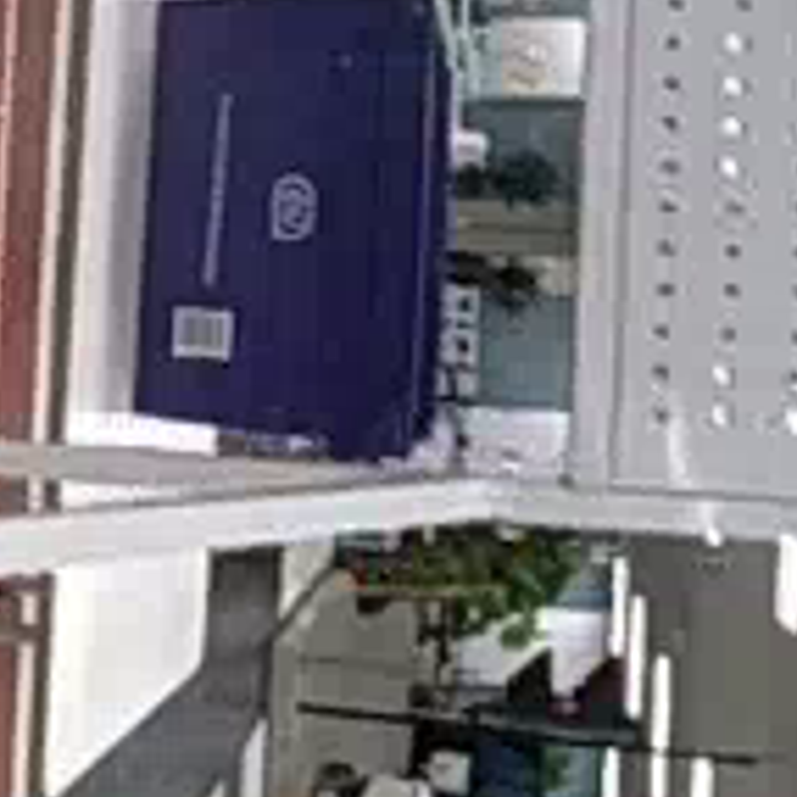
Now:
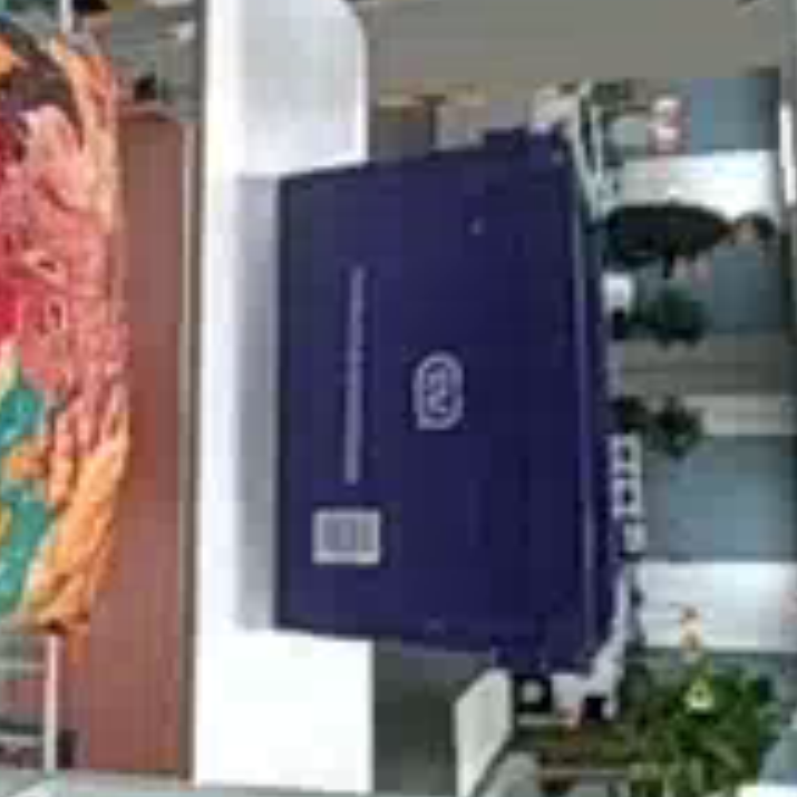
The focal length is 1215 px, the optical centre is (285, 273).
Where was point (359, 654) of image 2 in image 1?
[205, 434]
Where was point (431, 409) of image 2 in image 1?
[285, 224]
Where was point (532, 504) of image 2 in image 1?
[369, 312]
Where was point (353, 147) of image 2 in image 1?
out of view
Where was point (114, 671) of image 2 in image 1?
out of view
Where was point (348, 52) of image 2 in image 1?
out of view
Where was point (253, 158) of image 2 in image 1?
out of view
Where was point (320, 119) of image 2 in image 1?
out of view
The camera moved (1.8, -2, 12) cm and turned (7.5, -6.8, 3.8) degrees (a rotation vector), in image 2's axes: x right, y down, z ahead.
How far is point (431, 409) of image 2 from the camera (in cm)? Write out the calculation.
Match in image 1: (285, 224)
Lens distortion: small
With the camera's turn undone = (285, 224) rotated by (-7.5, 6.8, -3.8) degrees = (432, 379)
Shift in y = 379 - 409 = -30 px
Pixels from centre = 379 - 273 = 106 px
Depth = (focal length · move down - pixels from centre · move ahead) / shift = (1215 · (-2) - 106 · 12) / (-30) = (-2430 - 1272) / (-30) = -3702 / (-30) = 123.4 cm
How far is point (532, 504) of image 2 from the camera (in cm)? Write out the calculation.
Match in image 1: (369, 312)
Lens distortion: small
With the camera's turn undone = (369, 312) rotated by (-7.5, 6.8, -3.8) degrees = (526, 464)
Shift in y = 464 - 504 = -40 px
Pixels from centre = 464 - 273 = 191 px
Depth = (focal length · move down - pixels from centre · move ahead) / shift = (1215 · (-2) - 191 · 12) / (-40) = (-2430 - 2292) / (-40) = -4722 / (-40) = 118.0 cm
